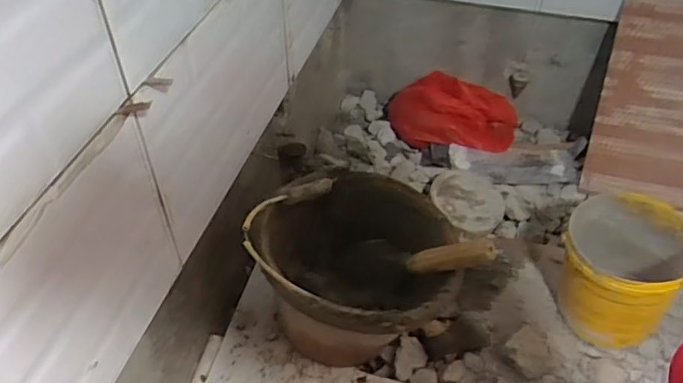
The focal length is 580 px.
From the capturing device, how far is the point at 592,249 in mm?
1000

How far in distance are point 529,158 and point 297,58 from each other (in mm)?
597

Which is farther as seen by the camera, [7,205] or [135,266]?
[135,266]

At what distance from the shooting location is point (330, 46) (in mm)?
1294

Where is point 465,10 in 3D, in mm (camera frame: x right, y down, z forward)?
(277, -404, 1292)

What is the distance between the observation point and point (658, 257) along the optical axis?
97.4 cm

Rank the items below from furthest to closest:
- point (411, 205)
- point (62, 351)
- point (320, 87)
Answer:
point (320, 87) > point (411, 205) > point (62, 351)

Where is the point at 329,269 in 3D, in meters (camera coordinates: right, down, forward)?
(-0.018, 0.123, 0.902)

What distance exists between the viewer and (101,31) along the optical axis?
48.3 cm

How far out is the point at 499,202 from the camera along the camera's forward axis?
3.965ft

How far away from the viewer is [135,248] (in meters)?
0.606

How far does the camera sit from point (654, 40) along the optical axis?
110.4 cm

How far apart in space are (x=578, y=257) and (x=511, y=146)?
52.2cm

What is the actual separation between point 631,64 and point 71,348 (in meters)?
1.086

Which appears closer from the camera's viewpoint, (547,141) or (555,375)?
(555,375)

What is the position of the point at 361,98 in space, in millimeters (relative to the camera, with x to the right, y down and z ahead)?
(53, -249, 1549)

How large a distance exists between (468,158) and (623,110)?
331 millimetres

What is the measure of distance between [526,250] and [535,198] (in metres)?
0.167

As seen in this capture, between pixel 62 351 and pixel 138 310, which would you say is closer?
pixel 62 351

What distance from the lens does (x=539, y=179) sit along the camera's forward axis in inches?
50.00

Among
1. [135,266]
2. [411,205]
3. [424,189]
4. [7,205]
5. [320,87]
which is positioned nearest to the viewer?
[7,205]

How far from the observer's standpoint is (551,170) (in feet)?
4.208

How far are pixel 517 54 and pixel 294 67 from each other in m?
0.552
